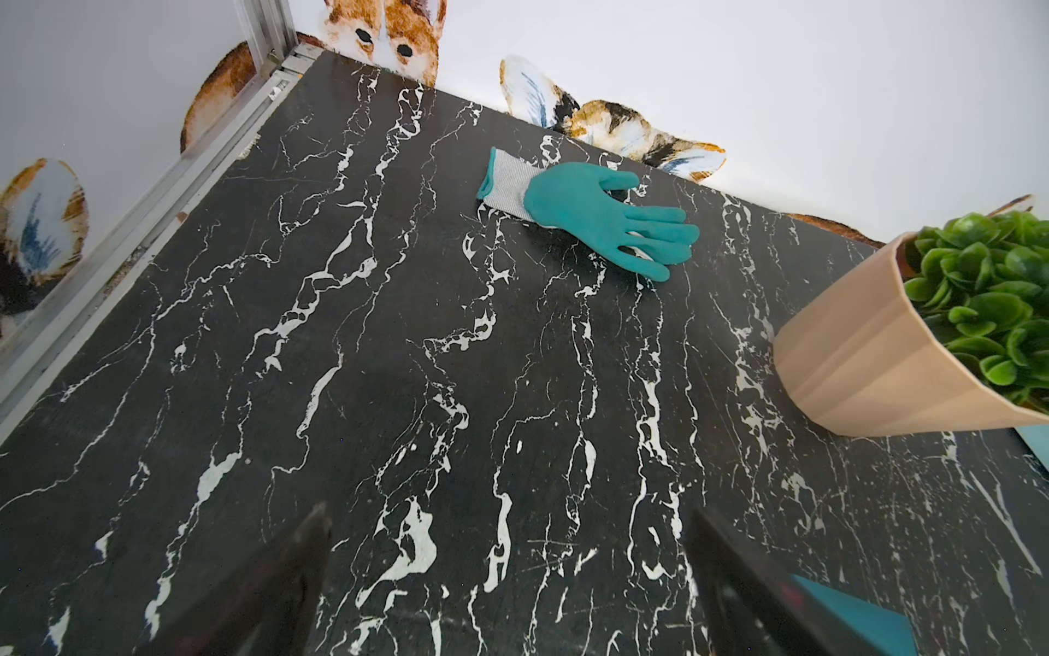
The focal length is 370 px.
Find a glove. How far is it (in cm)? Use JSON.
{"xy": [559, 197], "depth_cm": 35.4}
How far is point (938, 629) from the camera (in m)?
0.272
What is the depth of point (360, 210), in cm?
32.6
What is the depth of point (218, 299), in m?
0.263
